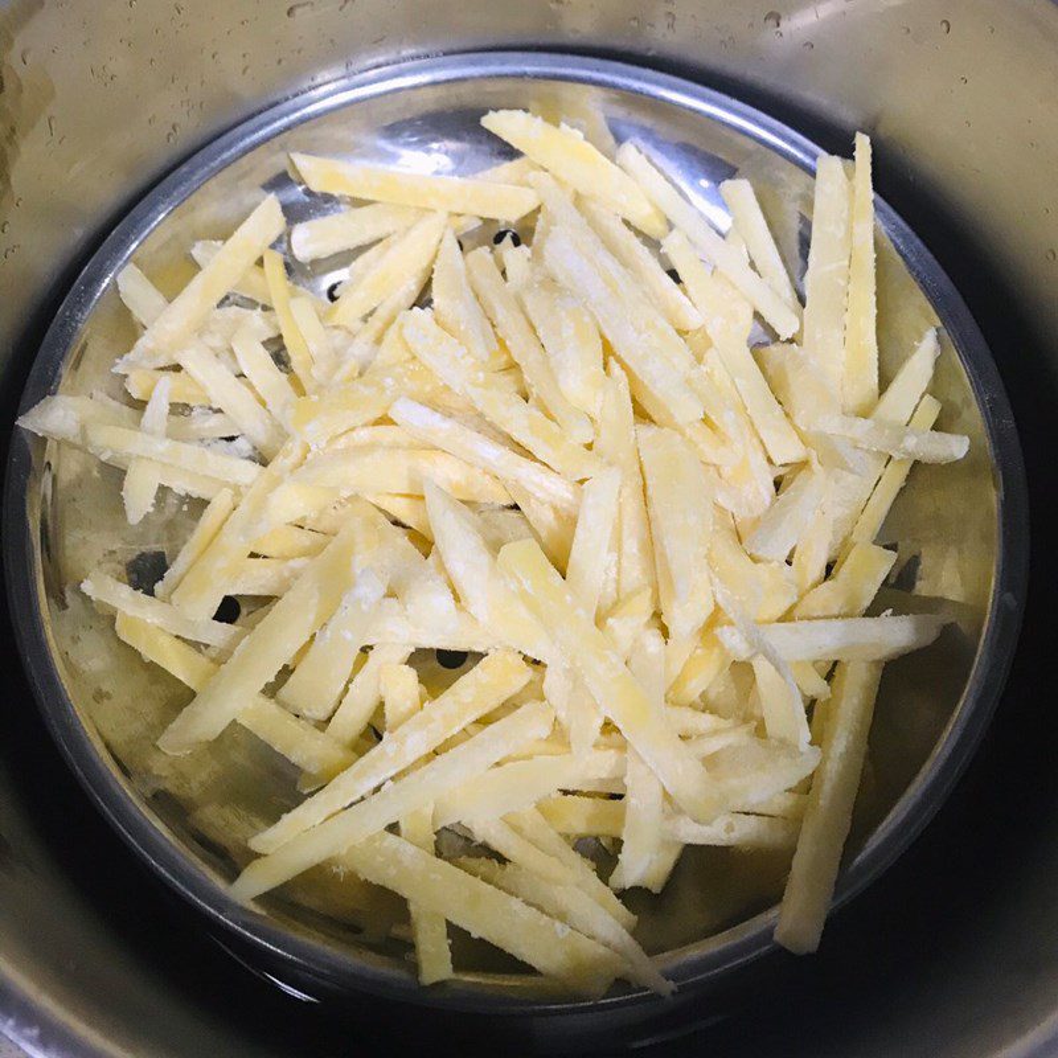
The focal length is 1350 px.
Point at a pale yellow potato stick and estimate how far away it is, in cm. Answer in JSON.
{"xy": [393, 800], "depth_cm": 26.7}
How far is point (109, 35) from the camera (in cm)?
31.2
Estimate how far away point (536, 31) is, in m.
0.352
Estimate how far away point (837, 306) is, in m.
0.309
